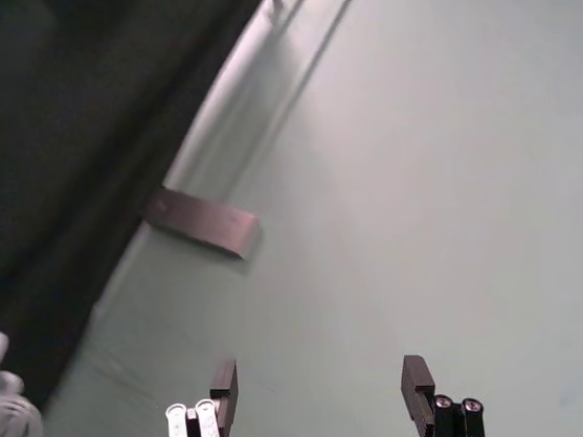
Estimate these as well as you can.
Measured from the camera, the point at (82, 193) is 0.847 m away.
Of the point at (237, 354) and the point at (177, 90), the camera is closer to the point at (237, 354).
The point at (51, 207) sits 0.807 m from the camera.
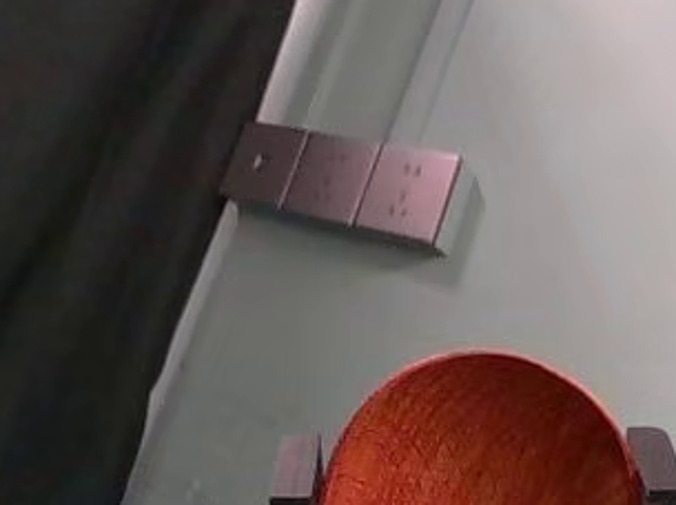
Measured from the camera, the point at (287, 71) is 0.981 m away.
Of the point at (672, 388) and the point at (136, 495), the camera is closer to the point at (672, 388).
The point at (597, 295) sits 0.753 m from the camera.
